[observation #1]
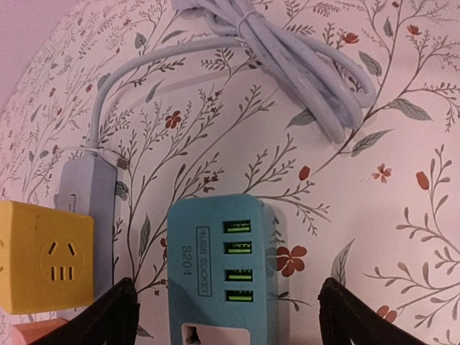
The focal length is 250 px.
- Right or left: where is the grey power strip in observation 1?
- left
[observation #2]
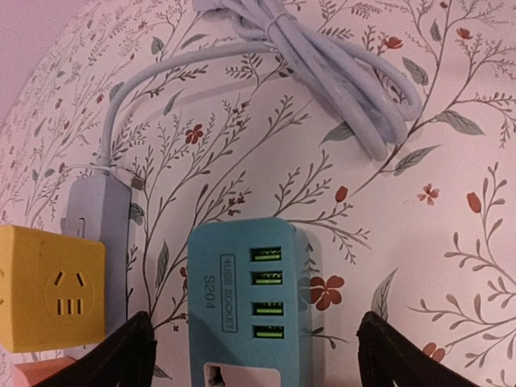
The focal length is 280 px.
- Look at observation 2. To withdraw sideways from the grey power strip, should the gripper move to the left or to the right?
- right
